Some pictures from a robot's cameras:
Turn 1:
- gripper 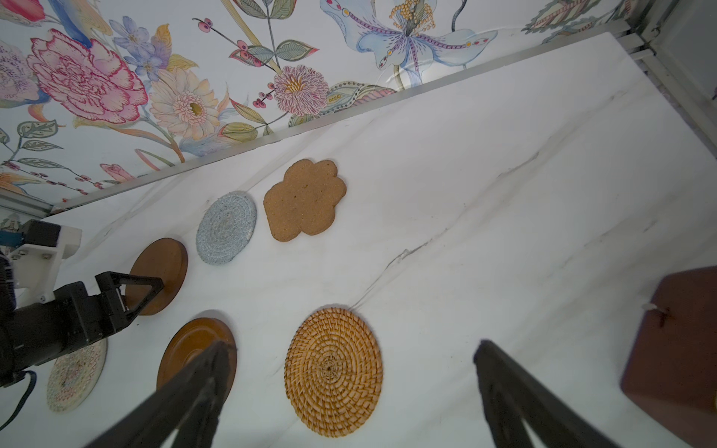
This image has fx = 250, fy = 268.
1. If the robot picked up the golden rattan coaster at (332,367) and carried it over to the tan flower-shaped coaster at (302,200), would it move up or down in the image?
up
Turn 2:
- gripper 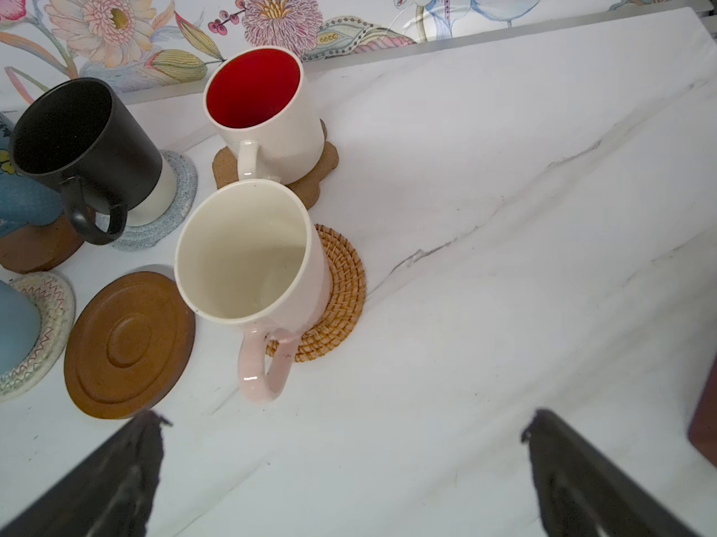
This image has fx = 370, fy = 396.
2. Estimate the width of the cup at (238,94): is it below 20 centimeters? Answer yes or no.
yes
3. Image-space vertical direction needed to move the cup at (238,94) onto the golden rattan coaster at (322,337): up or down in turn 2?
down
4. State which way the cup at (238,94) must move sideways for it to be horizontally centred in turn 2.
right
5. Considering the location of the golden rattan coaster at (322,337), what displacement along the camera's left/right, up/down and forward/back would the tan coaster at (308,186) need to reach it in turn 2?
1.7 centimeters to the right, 11.3 centimeters down, 6.1 centimeters back
